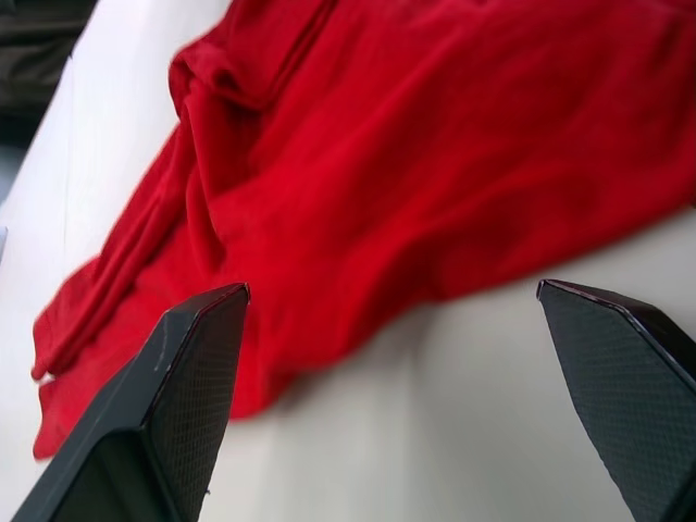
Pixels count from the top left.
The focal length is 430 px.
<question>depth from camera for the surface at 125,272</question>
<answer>245 mm</answer>
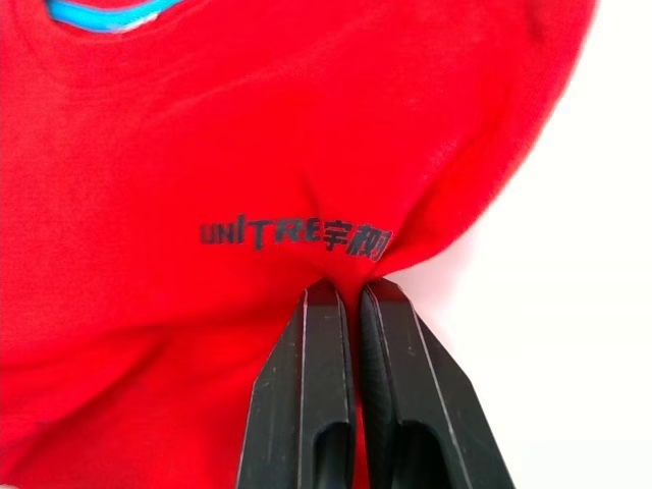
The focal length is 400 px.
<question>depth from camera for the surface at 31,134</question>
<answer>143 mm</answer>
